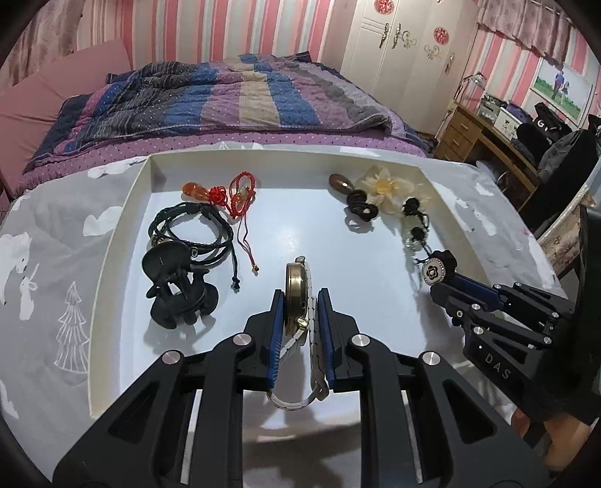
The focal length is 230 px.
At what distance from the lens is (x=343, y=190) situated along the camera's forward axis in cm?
24.6

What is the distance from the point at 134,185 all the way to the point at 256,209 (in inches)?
4.73

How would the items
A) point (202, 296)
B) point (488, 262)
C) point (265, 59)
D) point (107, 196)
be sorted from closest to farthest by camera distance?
point (202, 296), point (107, 196), point (488, 262), point (265, 59)

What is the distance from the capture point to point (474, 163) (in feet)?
5.68

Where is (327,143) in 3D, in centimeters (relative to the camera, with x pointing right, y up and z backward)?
(11.0, 37.9, -86.3)

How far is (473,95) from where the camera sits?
176.5cm

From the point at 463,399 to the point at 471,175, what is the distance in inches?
19.64

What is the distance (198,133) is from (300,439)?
94.1cm

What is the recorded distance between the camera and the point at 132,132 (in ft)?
2.30

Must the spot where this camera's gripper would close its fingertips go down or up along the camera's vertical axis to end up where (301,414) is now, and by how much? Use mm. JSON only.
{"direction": "down", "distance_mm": 76}

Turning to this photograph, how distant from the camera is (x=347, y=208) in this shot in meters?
0.24

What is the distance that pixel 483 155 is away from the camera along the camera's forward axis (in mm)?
1653

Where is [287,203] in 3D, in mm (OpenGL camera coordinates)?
(-13, 35, -228)

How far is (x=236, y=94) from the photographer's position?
96.2 centimetres

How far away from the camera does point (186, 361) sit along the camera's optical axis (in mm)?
67

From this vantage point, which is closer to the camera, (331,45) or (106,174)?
(106,174)

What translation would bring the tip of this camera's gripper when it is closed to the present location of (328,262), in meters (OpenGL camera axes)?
(0.024, 0.015, -0.064)

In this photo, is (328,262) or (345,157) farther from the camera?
(345,157)

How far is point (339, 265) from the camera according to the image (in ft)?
0.64

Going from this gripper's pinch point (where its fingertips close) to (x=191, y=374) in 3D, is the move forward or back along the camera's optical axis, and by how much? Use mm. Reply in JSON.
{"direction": "back", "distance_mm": 68}

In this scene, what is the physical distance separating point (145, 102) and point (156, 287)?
4.246 ft

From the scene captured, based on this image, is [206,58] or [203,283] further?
[206,58]

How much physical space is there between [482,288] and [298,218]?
0.582 ft

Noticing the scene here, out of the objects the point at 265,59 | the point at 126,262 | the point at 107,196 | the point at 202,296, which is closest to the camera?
the point at 202,296

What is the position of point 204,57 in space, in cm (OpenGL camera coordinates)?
(-102.9, 195.2, -175.7)

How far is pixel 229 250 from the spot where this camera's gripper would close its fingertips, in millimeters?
82

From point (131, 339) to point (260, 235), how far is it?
138 millimetres
